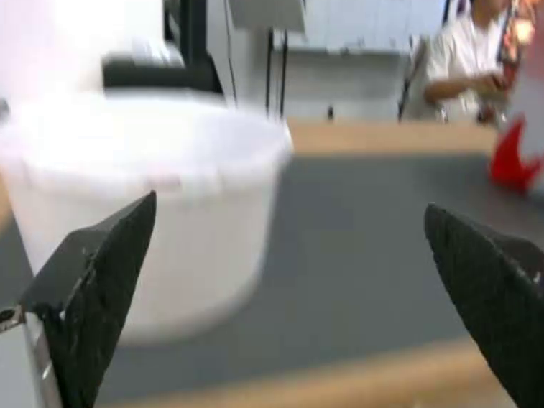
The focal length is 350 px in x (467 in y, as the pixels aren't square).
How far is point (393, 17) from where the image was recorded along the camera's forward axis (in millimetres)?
2961

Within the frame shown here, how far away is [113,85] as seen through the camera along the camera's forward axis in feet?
2.130

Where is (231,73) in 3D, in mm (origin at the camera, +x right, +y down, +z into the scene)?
(-335, -807, 2905)

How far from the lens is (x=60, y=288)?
79 millimetres

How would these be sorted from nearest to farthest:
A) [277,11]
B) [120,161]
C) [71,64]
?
[120,161]
[71,64]
[277,11]

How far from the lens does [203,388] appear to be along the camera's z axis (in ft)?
0.711

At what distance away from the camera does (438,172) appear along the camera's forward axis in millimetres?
626

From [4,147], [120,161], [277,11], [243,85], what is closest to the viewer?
[4,147]

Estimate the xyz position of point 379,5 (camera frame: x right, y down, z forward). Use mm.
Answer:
(868, -1212, 2896)

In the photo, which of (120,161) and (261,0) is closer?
(120,161)

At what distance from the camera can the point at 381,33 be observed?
296.4 centimetres

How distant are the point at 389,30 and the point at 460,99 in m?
1.219

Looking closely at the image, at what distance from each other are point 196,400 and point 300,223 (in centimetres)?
23.9

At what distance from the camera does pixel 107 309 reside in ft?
0.304

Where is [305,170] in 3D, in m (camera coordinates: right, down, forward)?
(0.054, -0.041, 0.582)

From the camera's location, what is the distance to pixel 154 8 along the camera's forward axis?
0.725m

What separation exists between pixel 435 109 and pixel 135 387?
86.39 inches

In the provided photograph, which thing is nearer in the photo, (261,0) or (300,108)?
(261,0)

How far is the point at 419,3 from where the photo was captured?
2995mm

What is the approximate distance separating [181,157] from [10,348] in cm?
36.1

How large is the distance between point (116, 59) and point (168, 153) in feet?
1.258

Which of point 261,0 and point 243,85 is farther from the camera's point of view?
point 243,85

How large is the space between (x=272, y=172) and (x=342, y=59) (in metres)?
3.064
